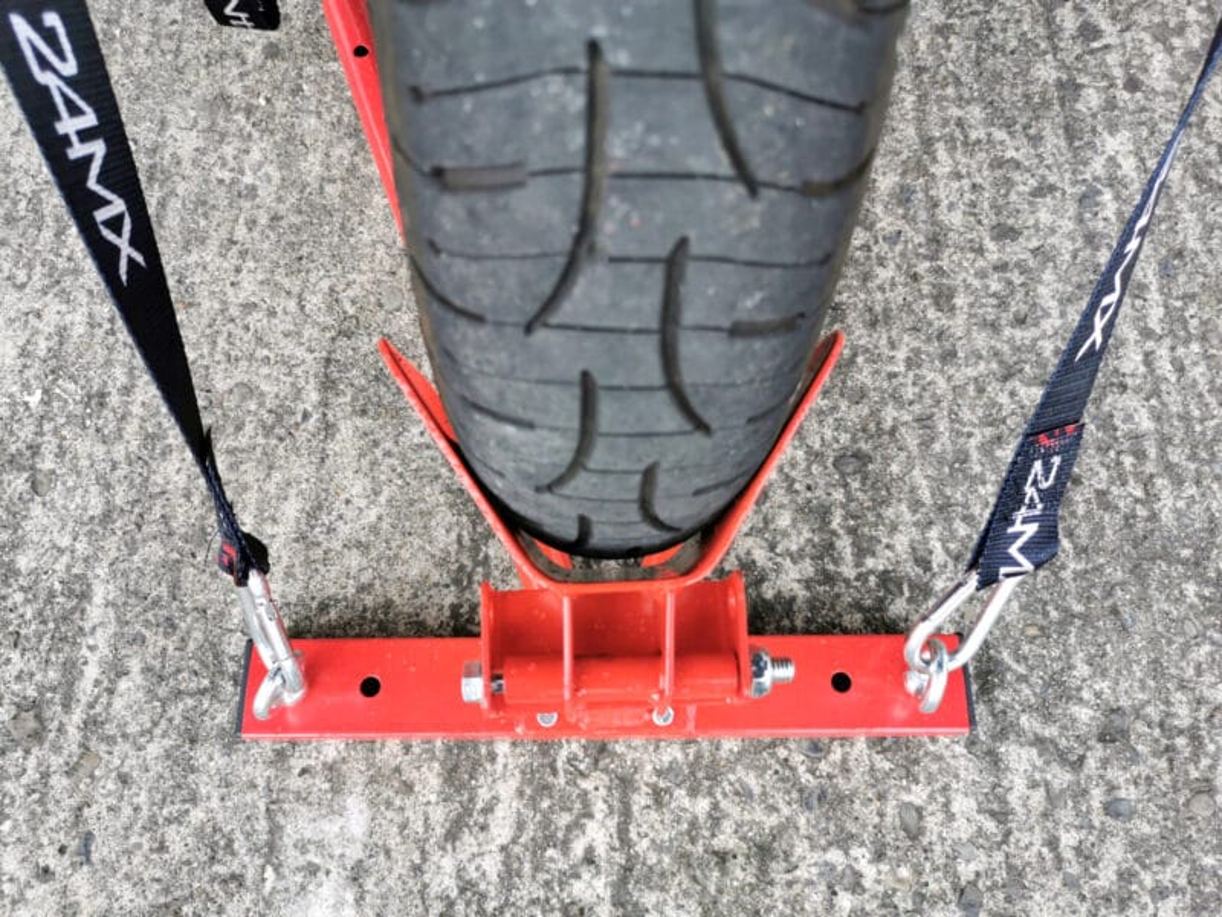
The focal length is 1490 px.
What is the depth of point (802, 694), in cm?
84.7
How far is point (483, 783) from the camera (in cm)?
85.1
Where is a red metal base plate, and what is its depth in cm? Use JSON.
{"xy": [439, 709], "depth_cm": 84.3}
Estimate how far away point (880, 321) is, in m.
0.982
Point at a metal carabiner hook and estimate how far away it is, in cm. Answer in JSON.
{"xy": [271, 647], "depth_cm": 79.9}
